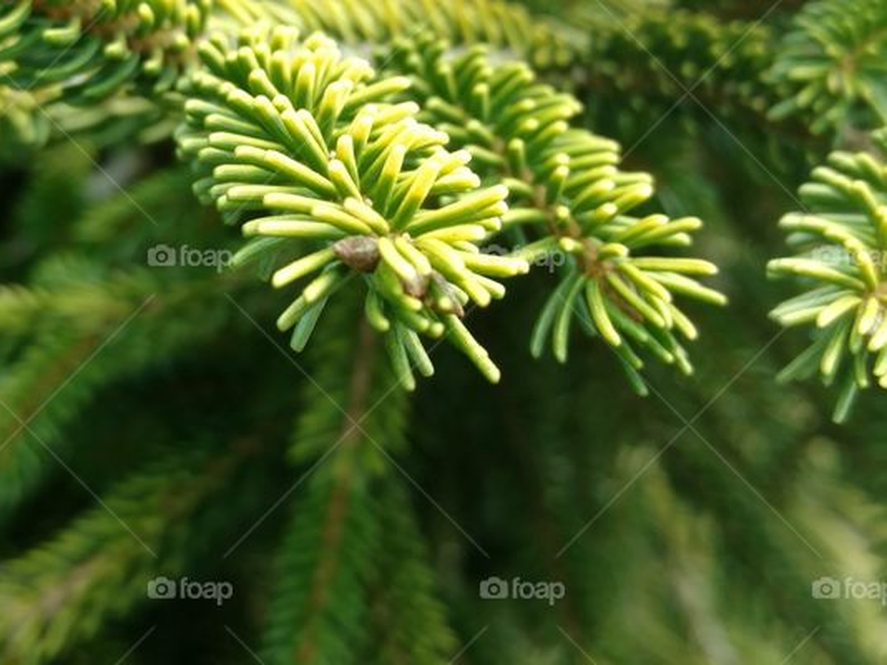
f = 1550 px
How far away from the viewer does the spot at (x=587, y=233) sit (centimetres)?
17.3 centimetres
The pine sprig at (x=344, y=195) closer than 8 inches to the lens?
Yes
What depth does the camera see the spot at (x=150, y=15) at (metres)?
0.188 metres
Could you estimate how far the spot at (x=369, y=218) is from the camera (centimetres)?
15.5 centimetres
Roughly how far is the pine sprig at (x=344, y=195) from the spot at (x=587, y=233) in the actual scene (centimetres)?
3.2 centimetres
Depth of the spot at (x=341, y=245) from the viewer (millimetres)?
153 millimetres
